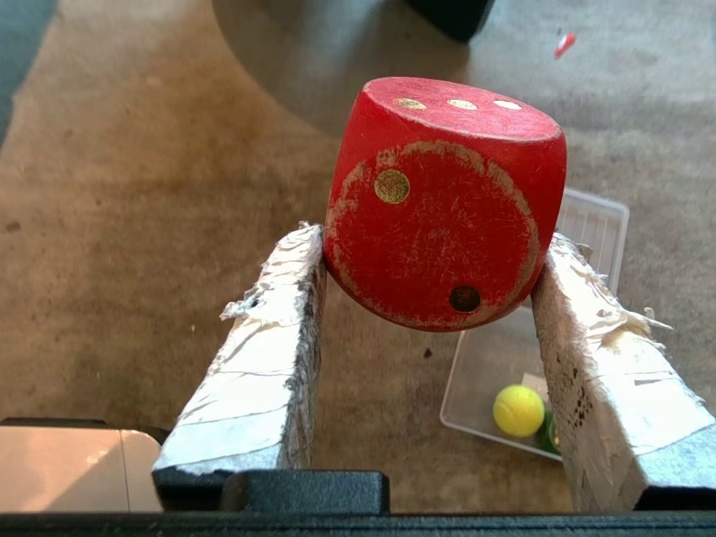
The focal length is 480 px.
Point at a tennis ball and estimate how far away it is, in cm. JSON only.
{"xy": [519, 409], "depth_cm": 61.9}
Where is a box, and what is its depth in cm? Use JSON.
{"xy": [482, 373], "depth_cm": 69.1}
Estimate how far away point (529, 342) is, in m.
0.704
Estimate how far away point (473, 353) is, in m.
0.701
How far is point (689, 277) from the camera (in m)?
0.747
